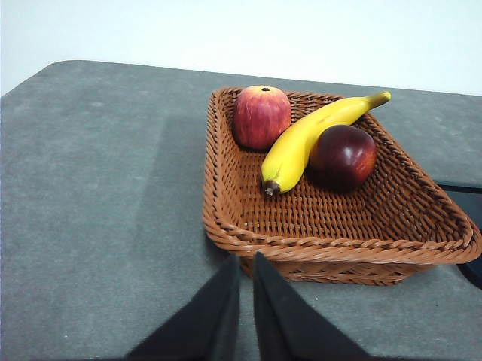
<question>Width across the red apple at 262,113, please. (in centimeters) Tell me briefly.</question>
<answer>I'd put it at 6.5 cm.</answer>
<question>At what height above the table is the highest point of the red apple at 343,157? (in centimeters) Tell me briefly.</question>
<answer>Its top is 7.3 cm up.</answer>
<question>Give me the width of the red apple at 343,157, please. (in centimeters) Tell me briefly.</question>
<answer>6.2 cm, roughly.</answer>
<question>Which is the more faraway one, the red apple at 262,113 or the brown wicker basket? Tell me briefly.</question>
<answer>I think the red apple.</answer>
